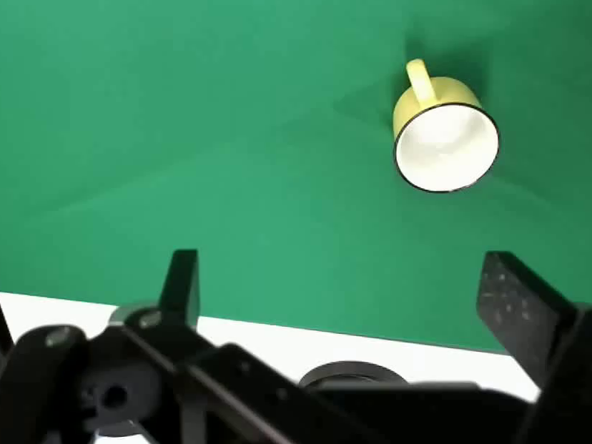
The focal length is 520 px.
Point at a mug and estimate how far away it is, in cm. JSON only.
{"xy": [445, 144], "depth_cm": 55.5}
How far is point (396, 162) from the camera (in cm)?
51.4
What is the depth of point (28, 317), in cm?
88.3
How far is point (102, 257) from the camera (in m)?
0.77
